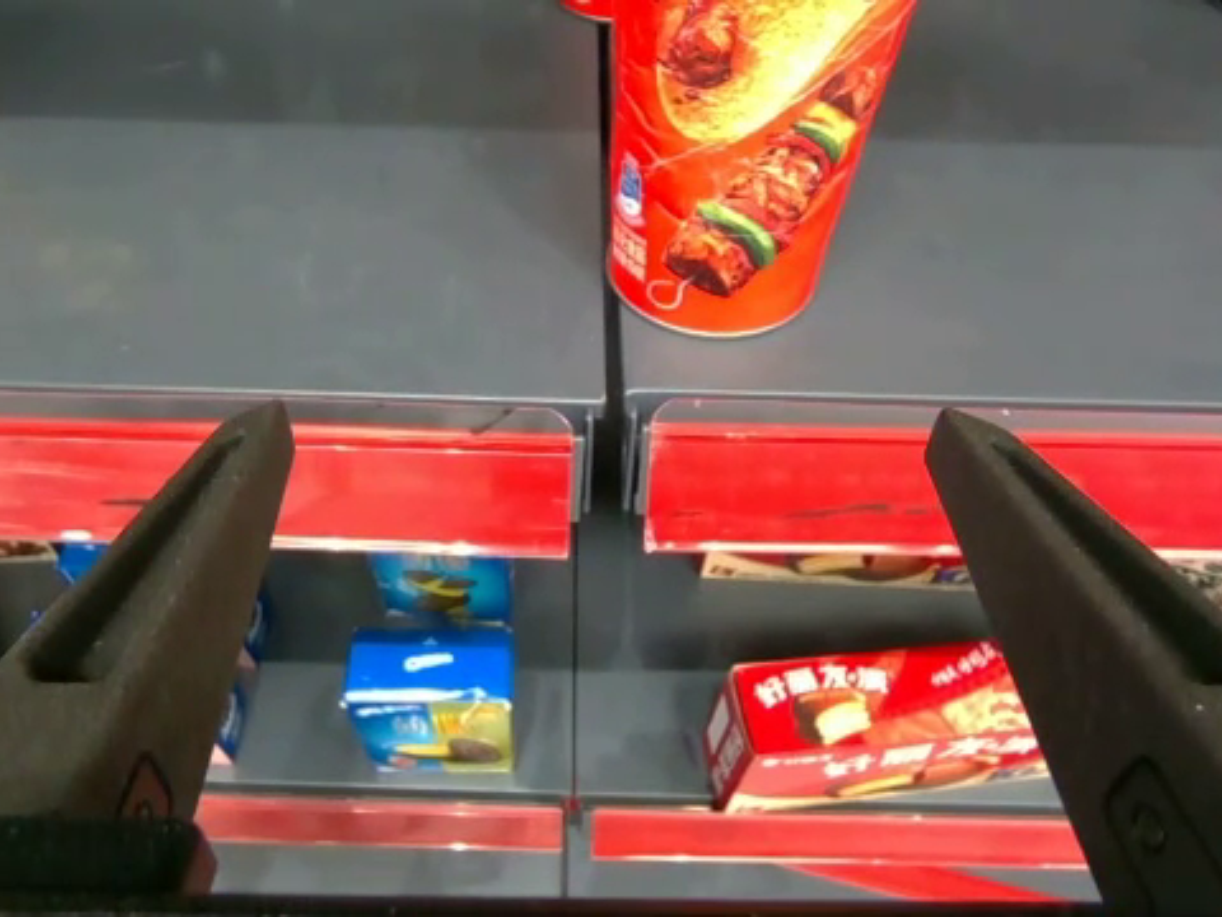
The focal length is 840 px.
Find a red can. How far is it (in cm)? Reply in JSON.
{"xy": [749, 75], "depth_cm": 18.7}
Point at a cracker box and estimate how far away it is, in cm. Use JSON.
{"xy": [861, 724], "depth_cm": 44.3}
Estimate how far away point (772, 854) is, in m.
0.506
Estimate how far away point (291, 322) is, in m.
0.253
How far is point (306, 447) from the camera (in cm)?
23.0
